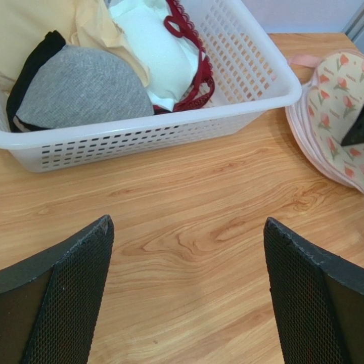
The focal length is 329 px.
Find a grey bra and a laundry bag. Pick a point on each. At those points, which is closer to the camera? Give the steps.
Grey bra: at (77, 87), depth ≈ 32.3 cm
Laundry bag: at (332, 113), depth ≈ 48.2 cm
Comparison: 32.3 < 48.2
Closer: grey bra
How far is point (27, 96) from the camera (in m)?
0.33
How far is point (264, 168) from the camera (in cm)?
45.0
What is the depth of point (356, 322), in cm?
6.8
